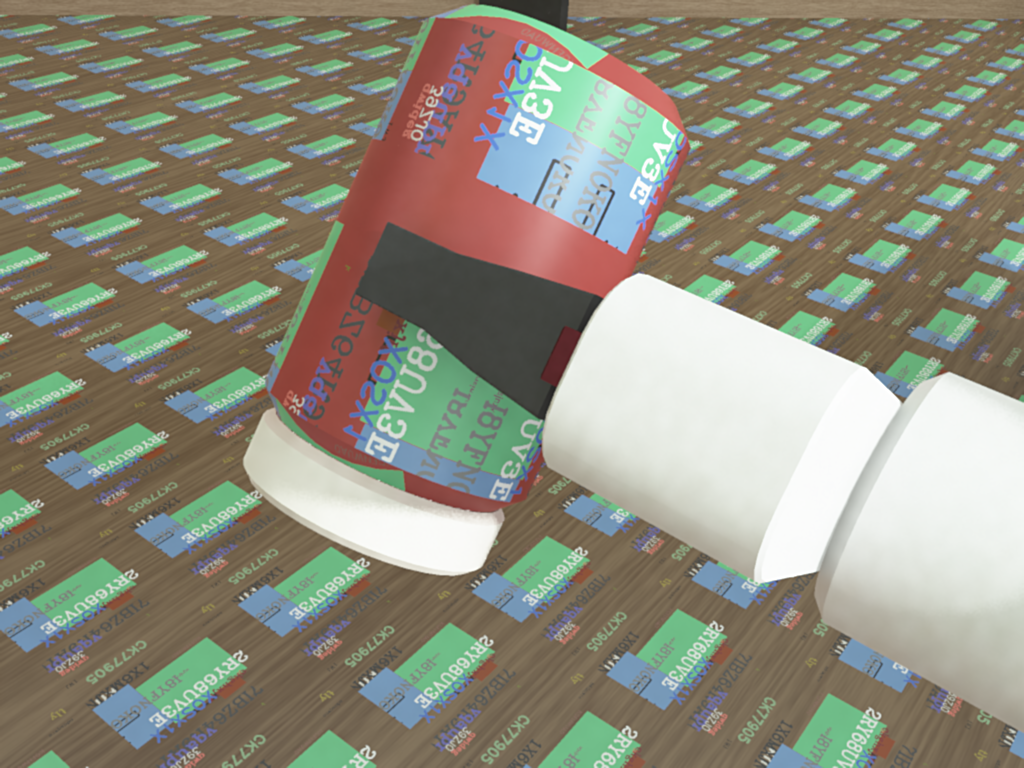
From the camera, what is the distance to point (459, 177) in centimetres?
20.2

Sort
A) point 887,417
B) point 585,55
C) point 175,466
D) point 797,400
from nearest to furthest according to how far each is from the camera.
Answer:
1. point 797,400
2. point 887,417
3. point 585,55
4. point 175,466

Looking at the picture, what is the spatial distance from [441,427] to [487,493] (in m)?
0.019

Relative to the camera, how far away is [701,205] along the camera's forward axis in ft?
6.895

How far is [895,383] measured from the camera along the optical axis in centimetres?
160.6

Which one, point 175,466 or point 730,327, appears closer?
point 730,327

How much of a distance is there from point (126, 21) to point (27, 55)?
0.358 meters

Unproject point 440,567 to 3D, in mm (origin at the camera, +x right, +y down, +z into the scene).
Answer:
(-15, 38, 218)

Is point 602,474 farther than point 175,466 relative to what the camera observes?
No

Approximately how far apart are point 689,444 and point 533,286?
42 mm

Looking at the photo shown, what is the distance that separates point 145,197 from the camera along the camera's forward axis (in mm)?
1982

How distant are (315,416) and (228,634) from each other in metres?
0.986

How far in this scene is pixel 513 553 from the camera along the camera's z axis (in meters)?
1.250

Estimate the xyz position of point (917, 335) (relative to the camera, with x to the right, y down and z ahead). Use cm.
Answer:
(66.8, -8.0, 172.9)

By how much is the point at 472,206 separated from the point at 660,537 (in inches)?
44.33

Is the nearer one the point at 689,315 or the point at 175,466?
the point at 689,315

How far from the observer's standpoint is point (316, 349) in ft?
0.695

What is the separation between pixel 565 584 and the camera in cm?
121.3

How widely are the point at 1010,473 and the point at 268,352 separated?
1.481 m

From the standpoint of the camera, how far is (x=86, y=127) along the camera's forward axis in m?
2.245

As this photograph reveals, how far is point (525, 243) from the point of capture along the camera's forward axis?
203 mm

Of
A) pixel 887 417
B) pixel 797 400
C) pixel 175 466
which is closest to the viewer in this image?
pixel 797 400

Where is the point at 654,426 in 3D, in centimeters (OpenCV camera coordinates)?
(1.9, 0.6, 14.0)
